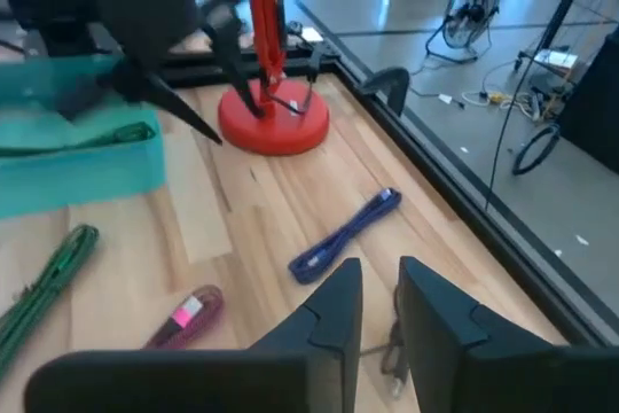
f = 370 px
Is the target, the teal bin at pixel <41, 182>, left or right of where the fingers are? left
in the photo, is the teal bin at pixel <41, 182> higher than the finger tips yes
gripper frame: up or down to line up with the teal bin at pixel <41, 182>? down
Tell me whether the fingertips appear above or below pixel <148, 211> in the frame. below
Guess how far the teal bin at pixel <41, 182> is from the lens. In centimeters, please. 34
